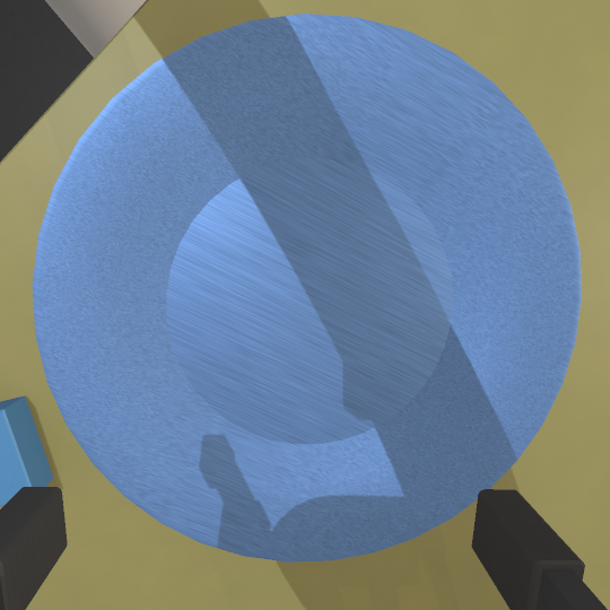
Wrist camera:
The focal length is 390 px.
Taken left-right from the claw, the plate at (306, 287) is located 1.8 cm to the right.
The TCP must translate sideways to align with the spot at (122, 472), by 7.5 cm to the left.
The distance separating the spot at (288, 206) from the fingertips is 14.4 cm.
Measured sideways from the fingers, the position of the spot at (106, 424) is 8.3 cm to the left.
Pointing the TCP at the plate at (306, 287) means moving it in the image up.
